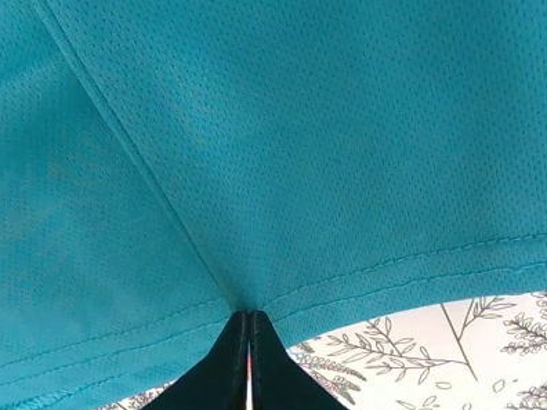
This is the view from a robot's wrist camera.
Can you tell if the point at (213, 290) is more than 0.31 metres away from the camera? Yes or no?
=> no
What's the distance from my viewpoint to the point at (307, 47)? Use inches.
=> ~4.8 inches
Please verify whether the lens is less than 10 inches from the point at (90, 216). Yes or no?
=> yes
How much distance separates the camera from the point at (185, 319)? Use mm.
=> ~166 millimetres
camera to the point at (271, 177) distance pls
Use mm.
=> ~138 millimetres
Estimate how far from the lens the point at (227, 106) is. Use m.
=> ~0.127 metres
